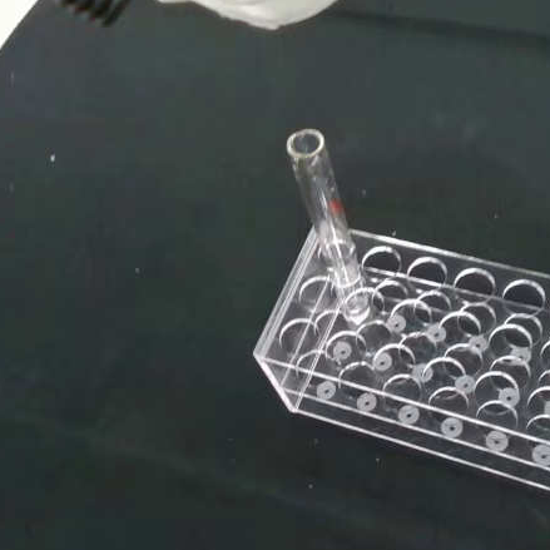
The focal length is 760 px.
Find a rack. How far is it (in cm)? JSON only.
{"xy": [539, 391], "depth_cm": 40.2}
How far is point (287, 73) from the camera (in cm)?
55.8
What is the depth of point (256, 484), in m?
0.398
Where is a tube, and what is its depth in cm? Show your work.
Location: (325, 212)
Edge pixels: (315, 231), (345, 223)
Span in the image = sqrt((345 - 315)^2 + (231 - 223)^2) = 31 px
True span: about 1.5 cm
Distance = focal length * true span / span in the image = 760 * 1.5 / 31 = 36.8 cm
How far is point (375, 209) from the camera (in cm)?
48.3
